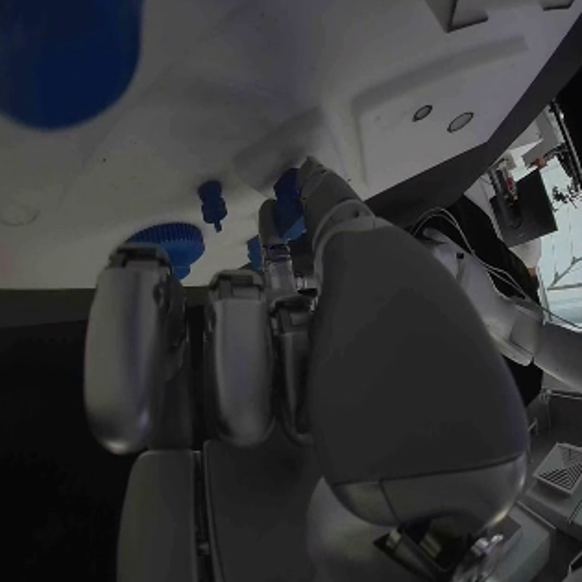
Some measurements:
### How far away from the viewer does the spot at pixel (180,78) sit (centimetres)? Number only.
6.7

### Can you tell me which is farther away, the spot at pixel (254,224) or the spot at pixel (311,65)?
spot at pixel (254,224)

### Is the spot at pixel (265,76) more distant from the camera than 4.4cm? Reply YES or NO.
YES.

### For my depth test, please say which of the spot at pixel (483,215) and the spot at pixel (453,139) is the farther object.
spot at pixel (483,215)

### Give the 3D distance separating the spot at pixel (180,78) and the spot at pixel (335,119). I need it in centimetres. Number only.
7.9

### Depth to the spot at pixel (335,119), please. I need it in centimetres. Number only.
11.5

